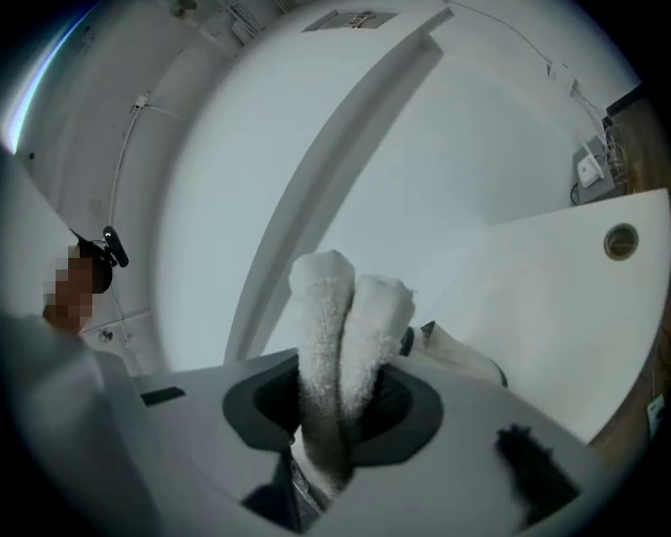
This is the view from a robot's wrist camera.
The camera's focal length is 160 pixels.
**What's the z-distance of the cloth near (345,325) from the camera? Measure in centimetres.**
8.2

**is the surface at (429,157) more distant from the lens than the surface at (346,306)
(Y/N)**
Y.

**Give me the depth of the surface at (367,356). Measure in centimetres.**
7.2

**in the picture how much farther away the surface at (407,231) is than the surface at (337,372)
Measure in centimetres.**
48.3

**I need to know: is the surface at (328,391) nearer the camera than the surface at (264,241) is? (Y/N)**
Y.

